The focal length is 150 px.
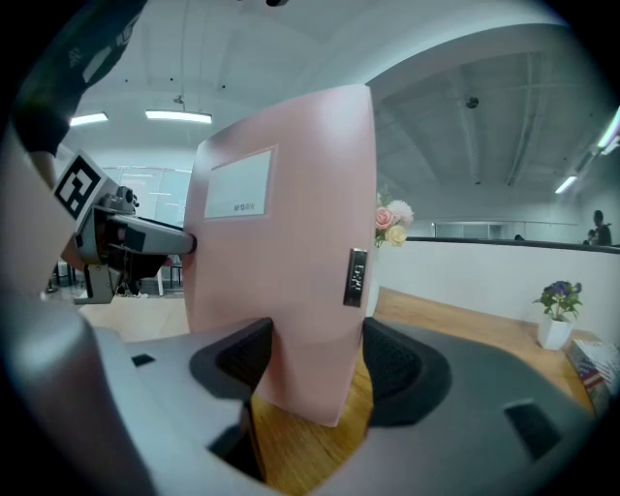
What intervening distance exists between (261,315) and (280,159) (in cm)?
11.8

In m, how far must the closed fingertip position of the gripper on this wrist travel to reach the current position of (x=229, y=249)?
0.082

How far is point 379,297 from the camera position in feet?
1.569

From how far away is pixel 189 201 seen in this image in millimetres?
129

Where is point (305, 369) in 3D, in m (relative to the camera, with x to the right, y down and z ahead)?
(-0.008, 0.089, 0.086)

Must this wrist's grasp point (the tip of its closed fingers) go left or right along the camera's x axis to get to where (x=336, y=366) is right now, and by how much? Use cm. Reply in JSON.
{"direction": "right", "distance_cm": 2.0}

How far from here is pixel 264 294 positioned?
98 mm

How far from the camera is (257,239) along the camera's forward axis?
102 mm

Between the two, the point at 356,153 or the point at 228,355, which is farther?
the point at 356,153

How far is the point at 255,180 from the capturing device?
0.357 feet

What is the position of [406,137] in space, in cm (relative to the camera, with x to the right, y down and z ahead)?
(207.2, -253.5, 259.6)

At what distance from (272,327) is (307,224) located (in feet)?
0.255

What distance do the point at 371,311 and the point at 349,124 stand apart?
36.0 centimetres

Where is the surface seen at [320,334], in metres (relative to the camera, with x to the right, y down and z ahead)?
(0.002, 0.057, 0.086)

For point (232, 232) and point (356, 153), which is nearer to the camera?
point (356, 153)

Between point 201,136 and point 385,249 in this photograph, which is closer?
point 385,249

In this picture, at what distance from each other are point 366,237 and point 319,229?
0.094ft

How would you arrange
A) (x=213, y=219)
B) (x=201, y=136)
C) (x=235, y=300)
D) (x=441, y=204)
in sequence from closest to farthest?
1. (x=235, y=300)
2. (x=213, y=219)
3. (x=201, y=136)
4. (x=441, y=204)

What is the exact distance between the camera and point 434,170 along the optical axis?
3.515 metres

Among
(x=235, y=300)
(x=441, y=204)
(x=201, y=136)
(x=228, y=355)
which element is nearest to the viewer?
(x=228, y=355)

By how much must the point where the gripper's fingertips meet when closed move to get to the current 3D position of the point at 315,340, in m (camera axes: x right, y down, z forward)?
(0.006, 0.009, -0.020)

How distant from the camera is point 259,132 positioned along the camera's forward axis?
103 millimetres

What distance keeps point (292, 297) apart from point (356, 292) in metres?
0.042

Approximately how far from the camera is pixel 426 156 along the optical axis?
9.991ft

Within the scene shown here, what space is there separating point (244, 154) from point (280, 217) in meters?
0.075

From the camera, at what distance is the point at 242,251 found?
0.342ft

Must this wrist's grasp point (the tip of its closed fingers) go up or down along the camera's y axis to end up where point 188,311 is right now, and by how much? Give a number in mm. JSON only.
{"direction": "down", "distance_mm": 20}
